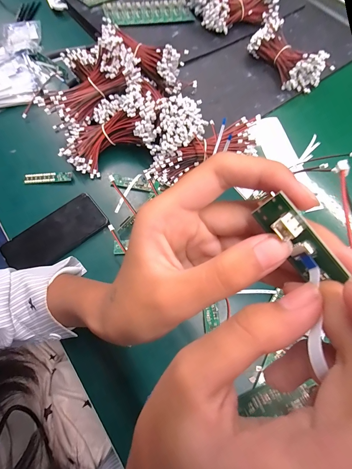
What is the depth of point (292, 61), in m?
0.47
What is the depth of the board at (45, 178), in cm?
41.4
